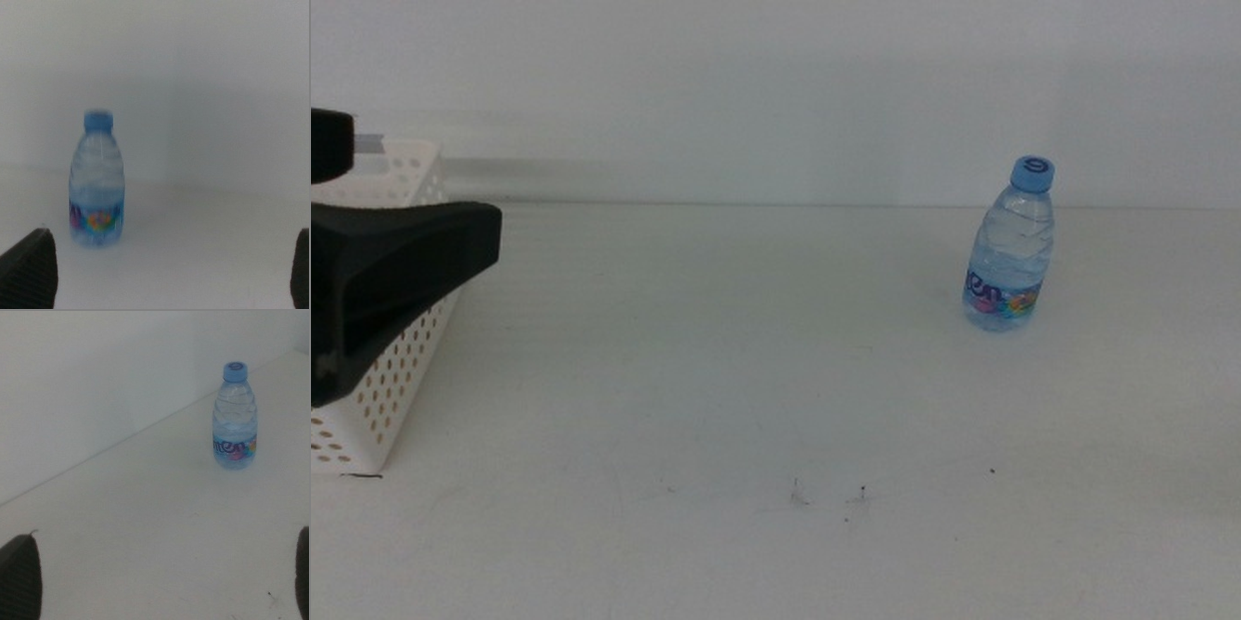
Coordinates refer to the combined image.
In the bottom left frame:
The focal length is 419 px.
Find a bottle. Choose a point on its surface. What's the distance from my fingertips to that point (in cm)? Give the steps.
Where the fingertips would meet: pixel (171, 557), depth ≈ 11.9 cm
Bottle: pixel (236, 417), depth ≈ 56.9 cm
Forward = object depth − fingertip depth = 56.9 − 11.9 = 45.0 cm
Right of the fingertips ≈ 10.1 cm
Down from the fingertips ≈ -8.2 cm
Distance = √(forward² + right² + down²) = √(45.0² + 10.1² + (-8.2)²) = 46.8 cm
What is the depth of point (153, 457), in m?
0.698
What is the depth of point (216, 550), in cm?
54.2
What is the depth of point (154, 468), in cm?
67.6
